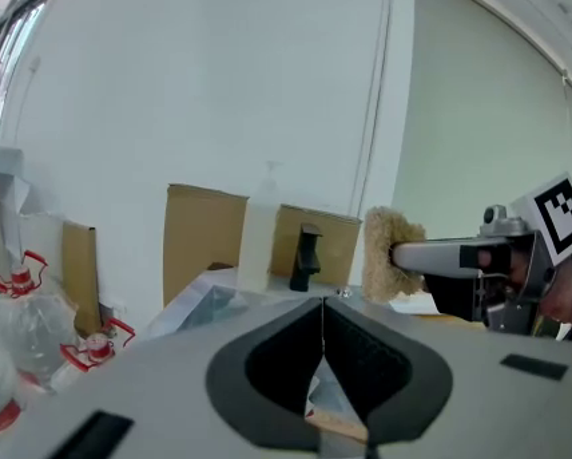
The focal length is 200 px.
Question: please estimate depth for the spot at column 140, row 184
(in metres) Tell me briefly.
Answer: Estimated at 0.620 m.

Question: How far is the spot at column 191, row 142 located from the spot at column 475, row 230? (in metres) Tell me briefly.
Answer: Approximately 1.238 m.

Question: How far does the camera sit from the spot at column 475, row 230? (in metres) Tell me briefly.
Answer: Roughly 0.716 m.

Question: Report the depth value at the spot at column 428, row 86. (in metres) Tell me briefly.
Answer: About 0.609 m from the camera.

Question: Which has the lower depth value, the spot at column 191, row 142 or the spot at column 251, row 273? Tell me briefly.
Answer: The spot at column 251, row 273 is closer.

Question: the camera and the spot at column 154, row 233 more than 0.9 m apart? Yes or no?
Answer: no

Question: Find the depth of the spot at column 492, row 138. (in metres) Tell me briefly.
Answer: The camera is 0.616 m from the spot at column 492, row 138.

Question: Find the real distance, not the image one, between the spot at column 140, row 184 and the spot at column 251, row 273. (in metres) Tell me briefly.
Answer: Somewhere around 0.508 m.

